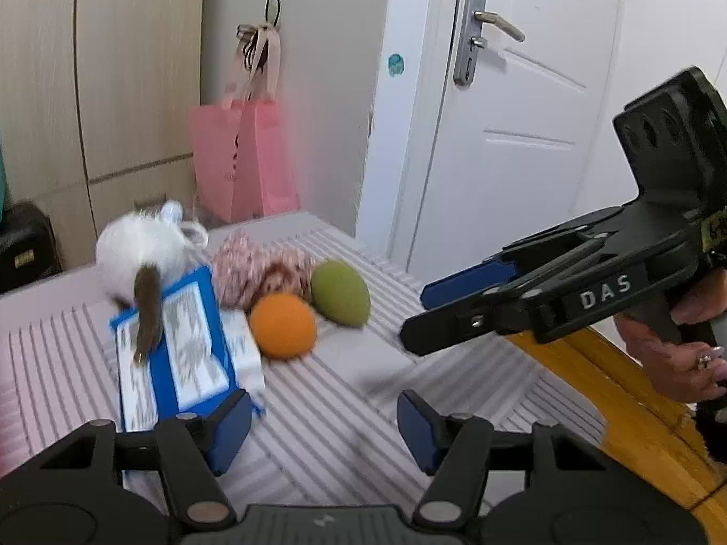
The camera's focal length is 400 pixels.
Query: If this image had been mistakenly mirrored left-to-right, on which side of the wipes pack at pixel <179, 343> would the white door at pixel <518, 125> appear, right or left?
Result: left
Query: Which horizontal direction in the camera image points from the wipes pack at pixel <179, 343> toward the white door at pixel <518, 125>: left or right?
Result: right
